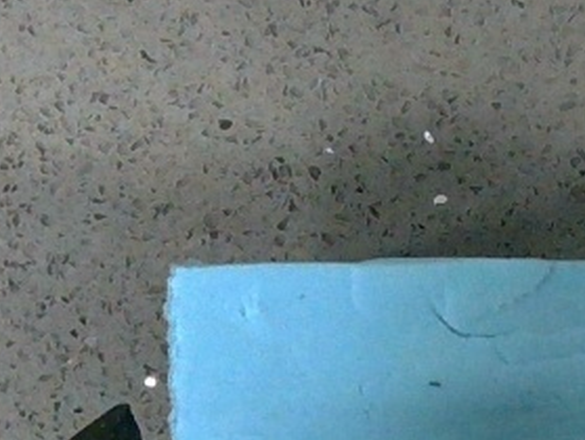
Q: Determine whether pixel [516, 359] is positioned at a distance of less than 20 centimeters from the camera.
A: yes
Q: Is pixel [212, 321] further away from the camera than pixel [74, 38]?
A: no
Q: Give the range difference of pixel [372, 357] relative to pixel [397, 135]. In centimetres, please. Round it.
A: -12
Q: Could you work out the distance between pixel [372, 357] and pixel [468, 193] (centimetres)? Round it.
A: 13
